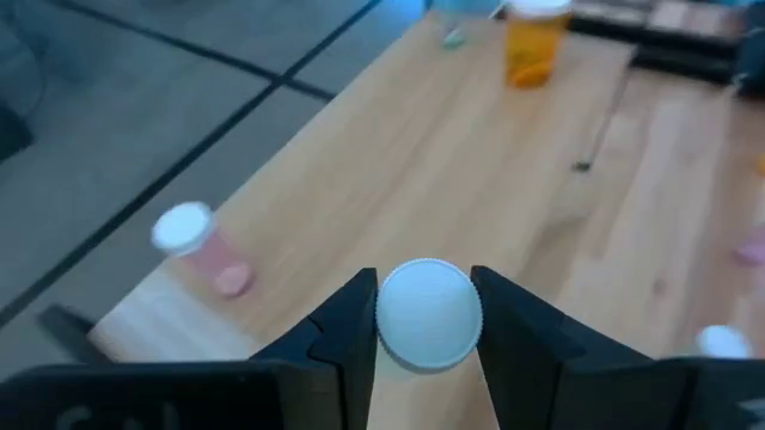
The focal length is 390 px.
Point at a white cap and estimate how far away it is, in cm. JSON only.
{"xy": [428, 300], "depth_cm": 9.2}
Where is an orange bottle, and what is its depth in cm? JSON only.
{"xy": [527, 24], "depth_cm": 26.9}
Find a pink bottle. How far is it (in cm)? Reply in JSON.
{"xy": [187, 237], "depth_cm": 18.3}
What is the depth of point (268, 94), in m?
2.037
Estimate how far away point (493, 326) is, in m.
0.086
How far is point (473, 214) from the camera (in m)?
0.246
